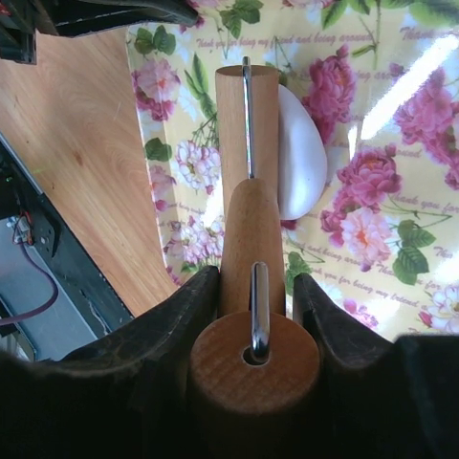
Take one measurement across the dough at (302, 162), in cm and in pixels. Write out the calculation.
Actual size ~ 5.6 cm
Edge pixels: (302, 105), (303, 215)
Apparent size = sqrt((303 - 302)**2 + (215 - 105)**2) = 110 px
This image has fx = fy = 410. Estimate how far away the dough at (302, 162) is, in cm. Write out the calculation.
Distance from the camera = focal length * actual size / apparent size = 410 * 5.6 / 110 = 20.9 cm
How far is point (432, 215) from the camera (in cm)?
20.0
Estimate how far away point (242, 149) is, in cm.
18.6
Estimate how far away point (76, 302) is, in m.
0.555
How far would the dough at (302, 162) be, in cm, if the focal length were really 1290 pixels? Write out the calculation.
Distance from the camera = focal length * actual size / apparent size = 1290 * 5.6 / 110 = 65.7 cm
